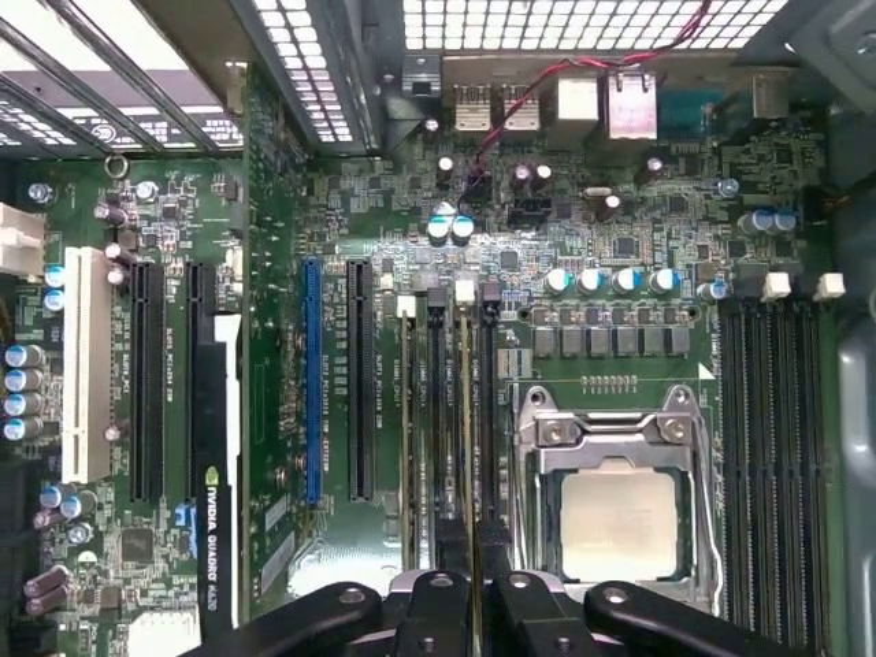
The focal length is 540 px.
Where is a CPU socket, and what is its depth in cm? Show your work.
Position in the image: (620, 511)
Edges: (513, 499), (712, 498)
Span in the image = √((712 - 513)² + (499 - 498)²) = 199 px
True span ≈ 7.6 cm
Distance from the camera = focal length · true span / span in the image = 540 · 7.6 / 199 = 20.6 cm
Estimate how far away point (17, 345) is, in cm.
20.6
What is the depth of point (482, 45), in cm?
17.4
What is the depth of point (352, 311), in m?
0.20
